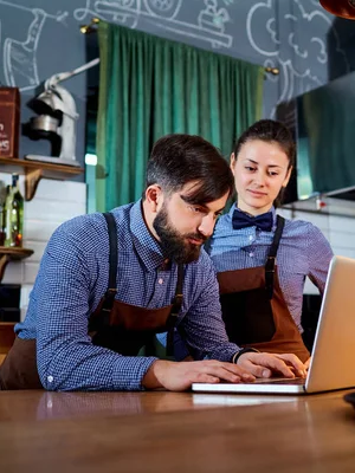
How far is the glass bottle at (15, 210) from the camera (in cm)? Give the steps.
Opposite edges: (14, 174), (13, 246)
Real span ≈ 32.1 cm
Span in pixels = √((14 - 13)² + (246 - 174)²) = 72 px
Focal length ≈ 720 px
Depth = focal length × real span / span in pixels = 720 × 32.1 / 72 = 321.0 cm
